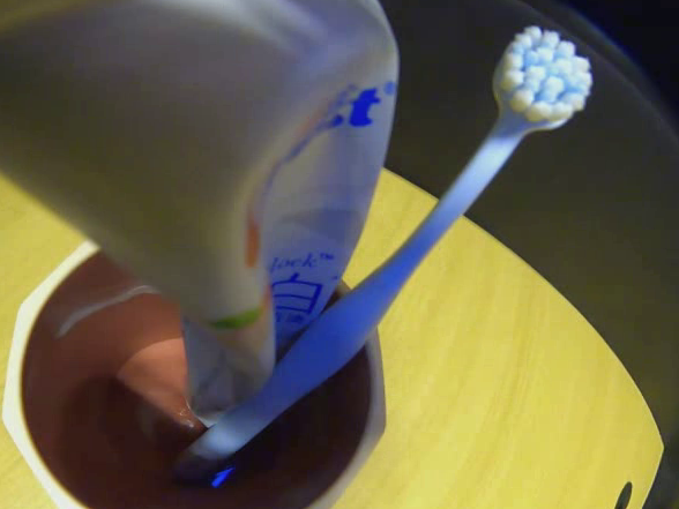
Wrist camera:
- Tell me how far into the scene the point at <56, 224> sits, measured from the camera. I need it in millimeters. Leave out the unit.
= 216
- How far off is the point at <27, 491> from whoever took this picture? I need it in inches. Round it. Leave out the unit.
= 4
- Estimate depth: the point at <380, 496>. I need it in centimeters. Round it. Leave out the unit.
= 17
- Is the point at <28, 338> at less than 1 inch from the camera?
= nope
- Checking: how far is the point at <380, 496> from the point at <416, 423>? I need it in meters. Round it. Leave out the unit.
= 0.05
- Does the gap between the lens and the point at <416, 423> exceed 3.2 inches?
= yep
